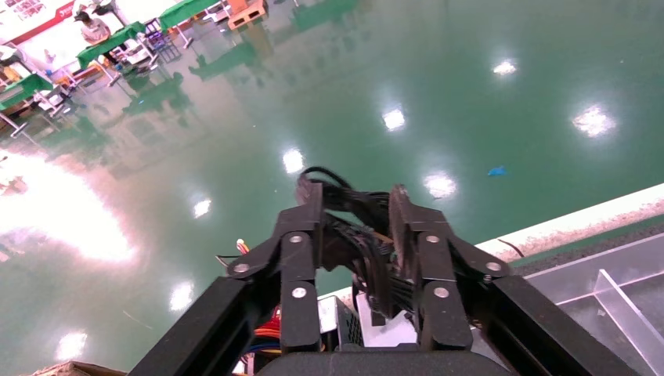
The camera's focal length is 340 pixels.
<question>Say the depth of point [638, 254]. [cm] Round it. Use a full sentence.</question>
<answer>The distance from the camera to point [638, 254] is 34 centimetres.</answer>
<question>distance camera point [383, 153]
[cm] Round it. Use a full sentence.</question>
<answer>In this image, the depth of point [383, 153] is roughly 198 centimetres.</answer>
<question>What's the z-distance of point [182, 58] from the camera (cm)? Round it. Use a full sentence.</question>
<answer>Along the camera's viewing axis, point [182, 58] is 535 centimetres out.</answer>
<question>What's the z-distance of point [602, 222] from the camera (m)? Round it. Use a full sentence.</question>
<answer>The range from the camera to point [602, 222] is 0.34 metres.</answer>
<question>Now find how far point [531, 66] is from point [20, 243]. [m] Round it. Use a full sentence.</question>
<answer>Taking depth into account, point [20, 243] and point [531, 66] are 4.07 metres apart.</answer>
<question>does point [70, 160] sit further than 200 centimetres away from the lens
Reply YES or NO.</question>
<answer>YES</answer>
